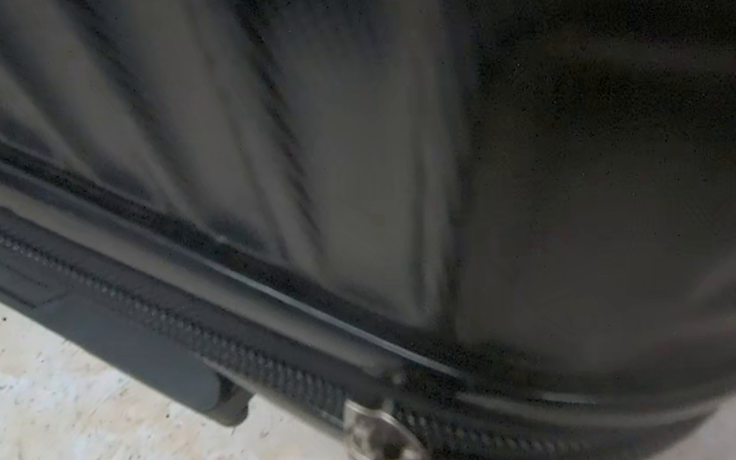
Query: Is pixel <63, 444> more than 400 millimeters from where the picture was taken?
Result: no
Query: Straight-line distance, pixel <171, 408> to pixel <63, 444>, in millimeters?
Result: 39 millimeters
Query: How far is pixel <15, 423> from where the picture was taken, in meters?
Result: 0.225 meters
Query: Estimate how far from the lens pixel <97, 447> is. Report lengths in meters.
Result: 0.220 meters
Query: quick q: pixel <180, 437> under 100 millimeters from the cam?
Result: no
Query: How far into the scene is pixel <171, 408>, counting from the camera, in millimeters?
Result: 224 millimeters
